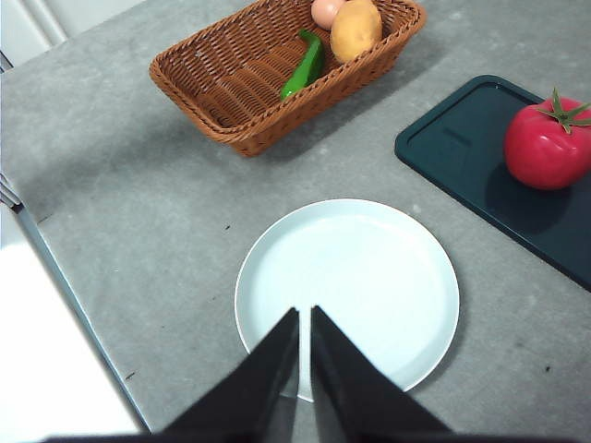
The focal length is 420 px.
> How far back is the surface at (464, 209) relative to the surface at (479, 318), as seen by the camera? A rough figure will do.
6cm
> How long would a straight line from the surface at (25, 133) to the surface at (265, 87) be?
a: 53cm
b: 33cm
b
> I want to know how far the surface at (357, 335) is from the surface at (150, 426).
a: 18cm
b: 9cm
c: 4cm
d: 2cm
a
